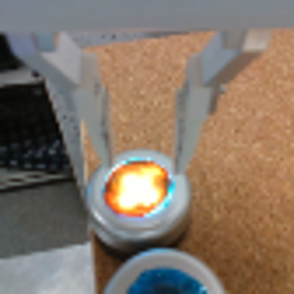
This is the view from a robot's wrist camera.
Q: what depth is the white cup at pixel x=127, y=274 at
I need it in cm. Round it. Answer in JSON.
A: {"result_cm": 19}
